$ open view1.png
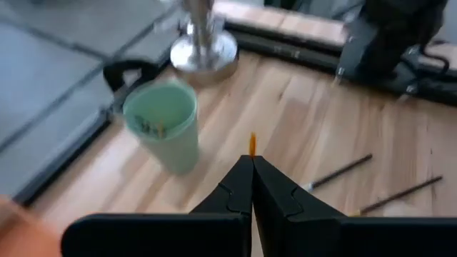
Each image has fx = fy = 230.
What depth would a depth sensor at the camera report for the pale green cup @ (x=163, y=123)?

0.30 m.

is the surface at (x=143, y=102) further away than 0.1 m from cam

Yes.

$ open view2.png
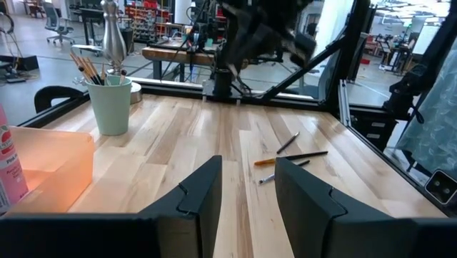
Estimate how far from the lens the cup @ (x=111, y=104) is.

0.44 m.

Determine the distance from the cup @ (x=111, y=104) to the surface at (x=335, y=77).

0.66 m.

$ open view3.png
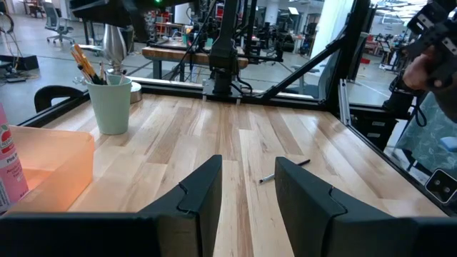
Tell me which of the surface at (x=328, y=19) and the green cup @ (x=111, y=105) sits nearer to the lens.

The green cup @ (x=111, y=105).

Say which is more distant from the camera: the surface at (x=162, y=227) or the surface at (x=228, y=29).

The surface at (x=228, y=29).

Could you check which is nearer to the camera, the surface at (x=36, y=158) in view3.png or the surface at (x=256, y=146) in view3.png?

The surface at (x=36, y=158) in view3.png.

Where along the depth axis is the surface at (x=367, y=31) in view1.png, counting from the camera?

0.45 m.

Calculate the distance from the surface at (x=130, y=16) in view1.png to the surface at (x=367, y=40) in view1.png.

2.46 m.

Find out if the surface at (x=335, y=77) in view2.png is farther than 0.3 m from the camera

Yes.

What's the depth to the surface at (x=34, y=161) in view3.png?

0.35 m.

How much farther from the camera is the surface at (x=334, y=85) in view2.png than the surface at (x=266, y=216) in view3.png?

0.43 m.

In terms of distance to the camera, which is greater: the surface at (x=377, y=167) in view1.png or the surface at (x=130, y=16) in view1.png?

The surface at (x=130, y=16) in view1.png.

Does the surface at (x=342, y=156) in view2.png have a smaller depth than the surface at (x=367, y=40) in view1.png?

No.

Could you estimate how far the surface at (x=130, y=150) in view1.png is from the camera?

0.35 m.

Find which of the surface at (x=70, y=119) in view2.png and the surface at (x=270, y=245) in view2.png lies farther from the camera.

The surface at (x=70, y=119) in view2.png.

